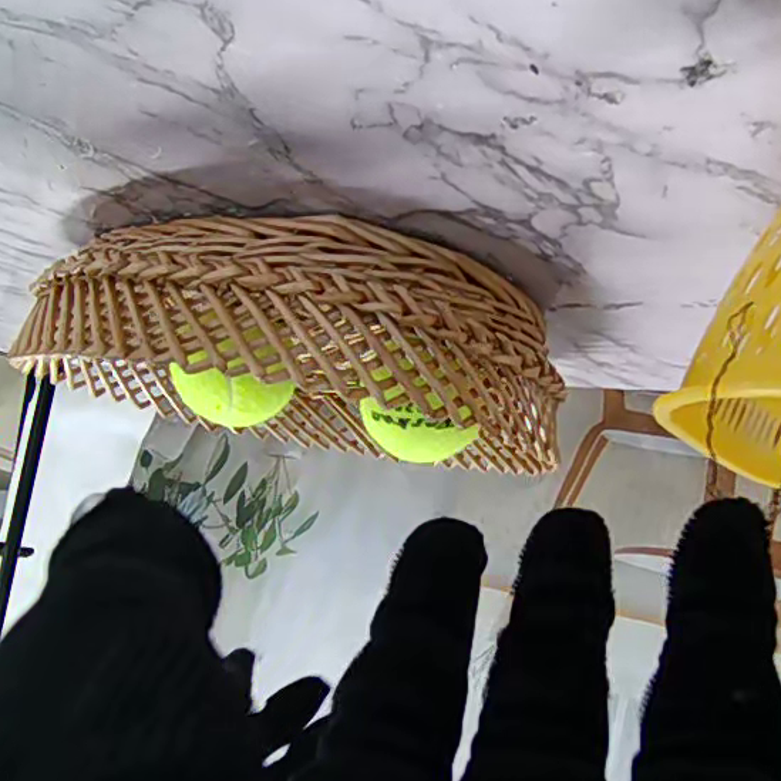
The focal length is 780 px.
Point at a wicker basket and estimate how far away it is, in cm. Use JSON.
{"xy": [325, 300], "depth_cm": 27.8}
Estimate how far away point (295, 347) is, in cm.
27.6
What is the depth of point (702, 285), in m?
0.30
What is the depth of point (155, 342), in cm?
28.9
